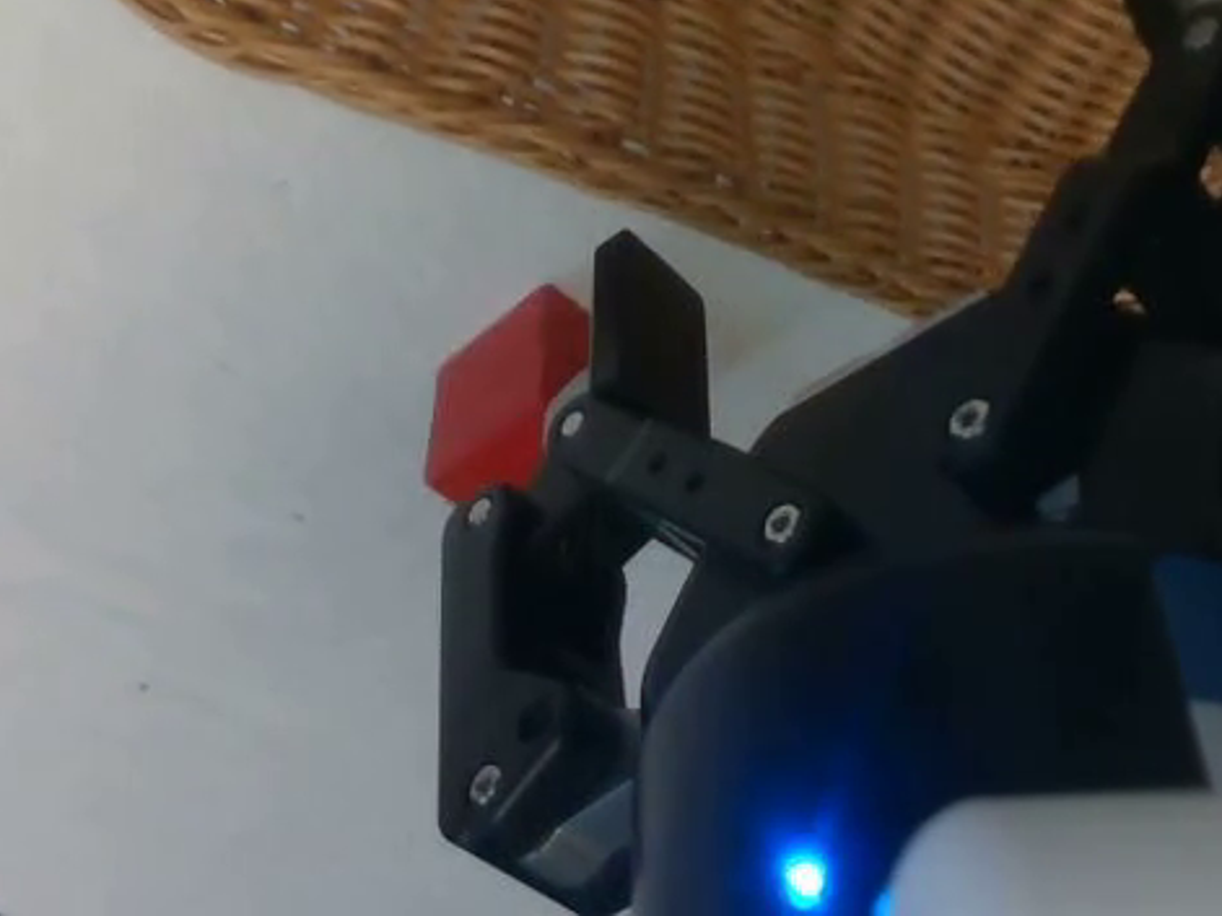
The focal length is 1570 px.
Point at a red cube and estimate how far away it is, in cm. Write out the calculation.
Pixel: (502, 382)
Edge pixels: (451, 498), (553, 285)
Size in the image = sqrt((553 - 451)**2 + (498 - 285)**2) = 236 px
Real size ~ 6.8 cm
Depth = focal length * real size / size in the image = 1570 * 6.8 / 236 = 45.2 cm
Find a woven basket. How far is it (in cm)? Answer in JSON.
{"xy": [852, 66], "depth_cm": 40.1}
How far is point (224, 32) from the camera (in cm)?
34.1
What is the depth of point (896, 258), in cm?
39.4
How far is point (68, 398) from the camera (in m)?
0.489
